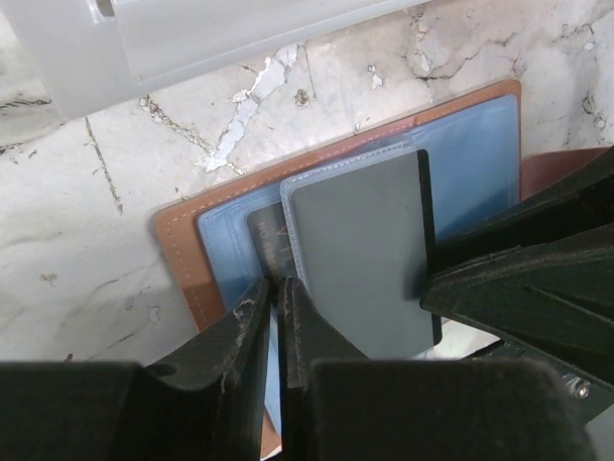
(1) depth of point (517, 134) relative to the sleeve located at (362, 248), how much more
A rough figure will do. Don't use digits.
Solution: thirty-two millimetres
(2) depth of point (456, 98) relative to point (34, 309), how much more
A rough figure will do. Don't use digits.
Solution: fifty-four millimetres
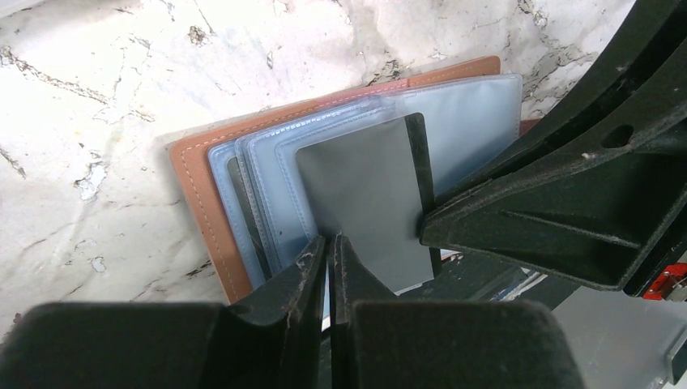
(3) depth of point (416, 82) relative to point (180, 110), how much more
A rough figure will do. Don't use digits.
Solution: thirty-nine millimetres
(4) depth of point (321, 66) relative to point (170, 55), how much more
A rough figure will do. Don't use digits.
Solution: twenty-six millimetres
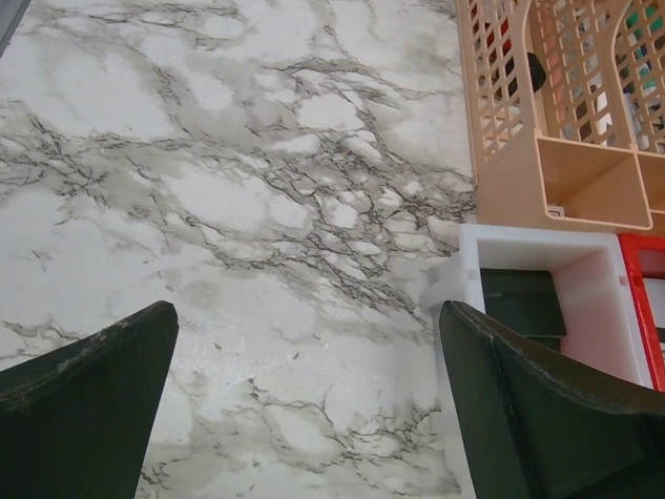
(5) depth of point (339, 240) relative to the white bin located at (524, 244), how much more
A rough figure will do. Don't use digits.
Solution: fifty-five millimetres
